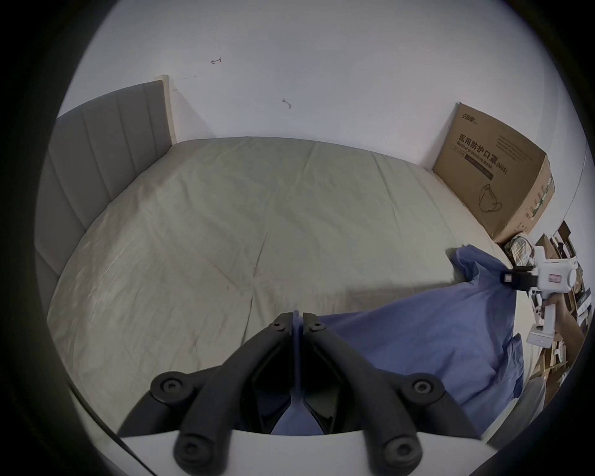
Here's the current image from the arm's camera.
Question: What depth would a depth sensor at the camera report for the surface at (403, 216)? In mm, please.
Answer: Approximately 414 mm.

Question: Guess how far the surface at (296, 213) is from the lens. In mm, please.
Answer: Approximately 365 mm.

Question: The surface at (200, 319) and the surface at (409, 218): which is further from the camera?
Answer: The surface at (409, 218).

